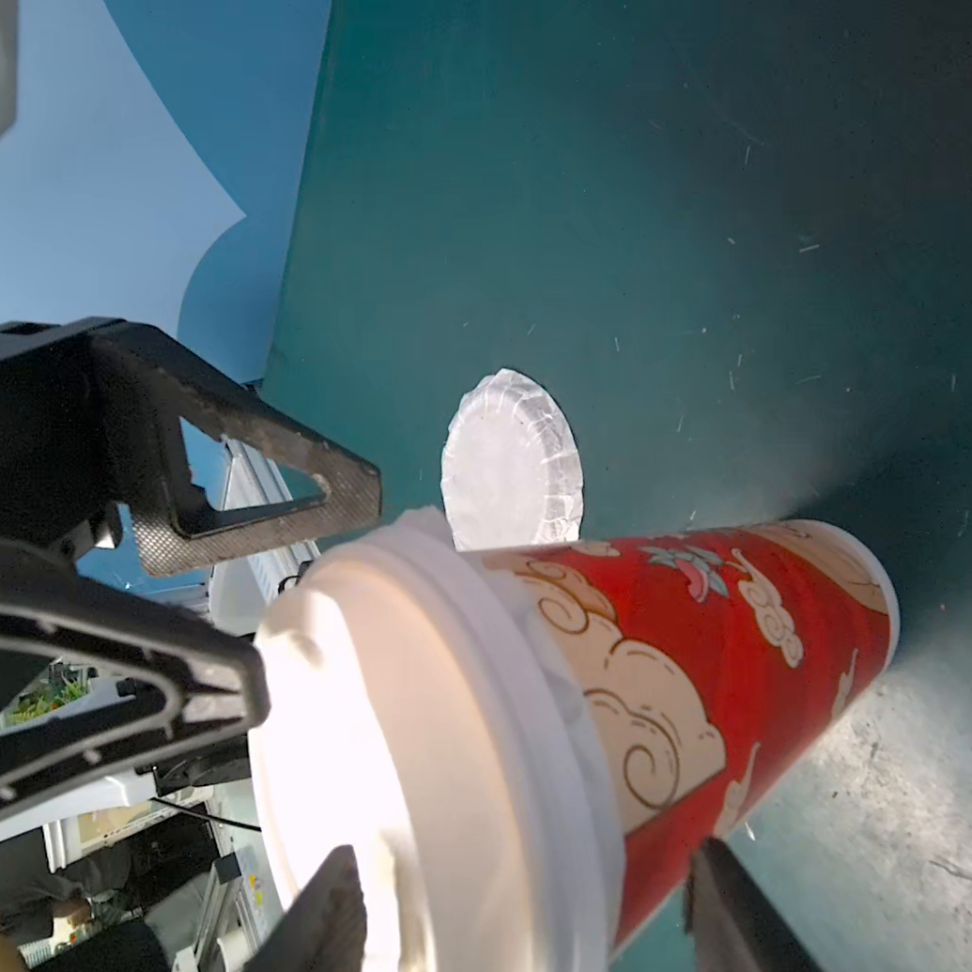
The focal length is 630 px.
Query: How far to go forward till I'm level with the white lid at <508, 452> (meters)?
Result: Around 0.248 m forward.
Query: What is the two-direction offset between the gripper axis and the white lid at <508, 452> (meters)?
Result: Shift 0.004 m left and 0.024 m down.
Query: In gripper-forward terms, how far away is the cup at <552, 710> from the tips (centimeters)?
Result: 0.5 cm.
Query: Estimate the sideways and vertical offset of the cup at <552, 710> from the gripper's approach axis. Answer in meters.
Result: It's 0.005 m right and 0.028 m up.
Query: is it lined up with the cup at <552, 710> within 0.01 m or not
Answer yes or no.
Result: no
